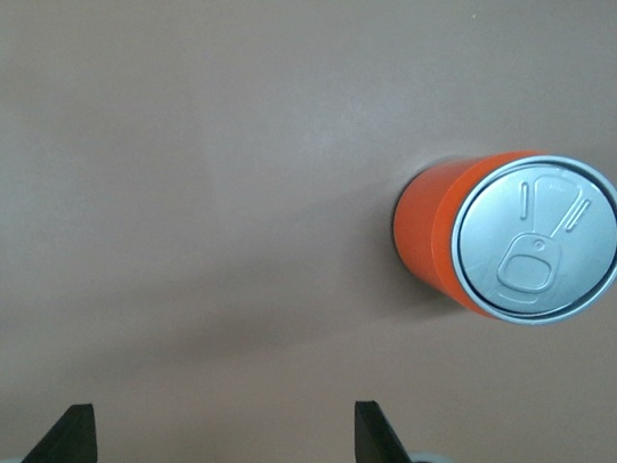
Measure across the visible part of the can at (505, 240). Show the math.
Real size ≈ 16.4 cm
Endpoints: (505, 153), (505, 319)
Size in the image = 319 - 153 = 166 px
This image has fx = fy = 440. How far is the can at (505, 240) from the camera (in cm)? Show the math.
Depth = focal length * real size / size in the image = 440 * 16.4 / 166 = 43.5 cm
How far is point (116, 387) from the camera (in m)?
0.698
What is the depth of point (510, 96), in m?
0.590
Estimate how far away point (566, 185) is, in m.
0.410
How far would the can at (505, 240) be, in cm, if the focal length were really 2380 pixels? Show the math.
Depth = focal length * real size / size in the image = 2380 * 16.4 / 166 = 235.1 cm
